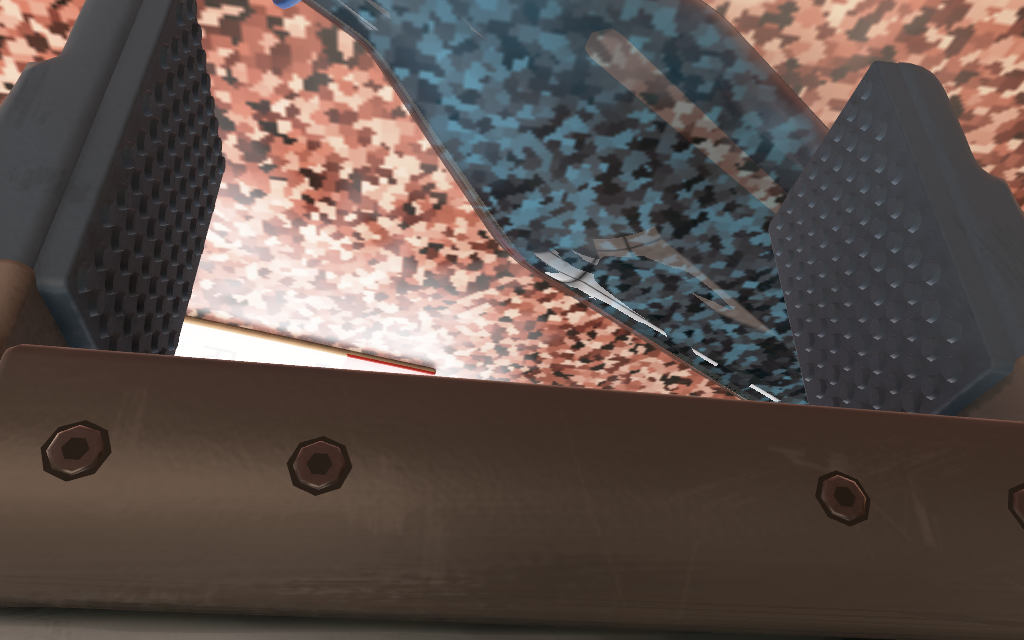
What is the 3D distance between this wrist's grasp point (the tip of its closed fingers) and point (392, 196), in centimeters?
11.8

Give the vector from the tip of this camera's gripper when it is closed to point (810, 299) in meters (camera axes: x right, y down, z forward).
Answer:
(0.045, 0.028, 0.003)

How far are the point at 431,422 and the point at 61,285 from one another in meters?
0.039

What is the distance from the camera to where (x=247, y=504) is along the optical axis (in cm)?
6.1

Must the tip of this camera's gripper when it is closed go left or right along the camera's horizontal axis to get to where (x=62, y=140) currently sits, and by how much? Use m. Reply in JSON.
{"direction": "left", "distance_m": 0.049}

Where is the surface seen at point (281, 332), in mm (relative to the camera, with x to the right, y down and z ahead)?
(-85, 5, 301)

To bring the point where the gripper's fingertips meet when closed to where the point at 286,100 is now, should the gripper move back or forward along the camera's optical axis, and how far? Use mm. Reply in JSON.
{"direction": "forward", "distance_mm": 82}

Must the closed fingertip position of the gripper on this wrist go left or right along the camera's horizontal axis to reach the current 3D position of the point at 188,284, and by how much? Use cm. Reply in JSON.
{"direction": "left", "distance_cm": 4.9}

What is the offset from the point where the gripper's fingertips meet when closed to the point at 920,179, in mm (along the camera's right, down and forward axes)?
(50, 14, -22)

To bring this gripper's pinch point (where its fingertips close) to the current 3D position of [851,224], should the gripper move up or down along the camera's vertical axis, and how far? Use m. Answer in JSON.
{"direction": "down", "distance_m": 0.018}

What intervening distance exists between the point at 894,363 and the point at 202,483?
87 millimetres

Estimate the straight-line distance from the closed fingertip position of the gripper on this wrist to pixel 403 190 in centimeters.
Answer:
11.5

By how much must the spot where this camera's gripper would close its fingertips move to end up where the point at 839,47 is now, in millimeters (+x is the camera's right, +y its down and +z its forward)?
(76, -33, 67)

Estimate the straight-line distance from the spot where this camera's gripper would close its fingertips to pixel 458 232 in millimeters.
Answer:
127

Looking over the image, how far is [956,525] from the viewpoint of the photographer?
0.069 metres

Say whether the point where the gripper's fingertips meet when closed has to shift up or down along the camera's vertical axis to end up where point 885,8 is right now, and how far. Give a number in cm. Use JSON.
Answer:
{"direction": "up", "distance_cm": 3.9}

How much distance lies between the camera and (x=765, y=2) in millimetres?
185

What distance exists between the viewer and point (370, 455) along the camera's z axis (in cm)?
6.4

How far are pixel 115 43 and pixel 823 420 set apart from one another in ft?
0.285

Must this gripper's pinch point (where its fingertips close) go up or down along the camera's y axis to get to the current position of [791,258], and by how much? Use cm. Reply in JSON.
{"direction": "down", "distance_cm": 2.1}
